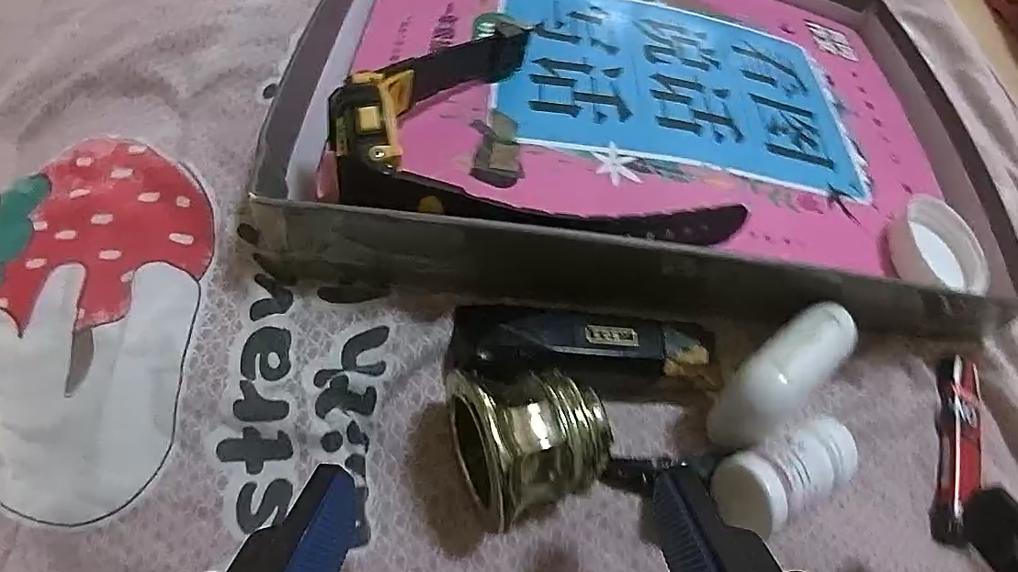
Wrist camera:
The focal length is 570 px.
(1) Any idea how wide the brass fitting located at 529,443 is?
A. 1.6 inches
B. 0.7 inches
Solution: A.
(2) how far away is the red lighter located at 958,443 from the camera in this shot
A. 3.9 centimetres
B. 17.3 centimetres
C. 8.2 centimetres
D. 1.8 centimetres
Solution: B.
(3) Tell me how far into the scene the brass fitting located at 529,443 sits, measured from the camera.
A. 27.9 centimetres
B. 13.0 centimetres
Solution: B.
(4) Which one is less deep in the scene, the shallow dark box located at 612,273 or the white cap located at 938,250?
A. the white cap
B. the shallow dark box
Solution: B.
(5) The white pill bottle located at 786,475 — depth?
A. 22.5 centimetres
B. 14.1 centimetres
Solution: B.
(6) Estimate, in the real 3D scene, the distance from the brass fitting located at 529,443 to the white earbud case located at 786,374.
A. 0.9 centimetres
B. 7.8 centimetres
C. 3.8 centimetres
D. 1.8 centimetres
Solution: B.
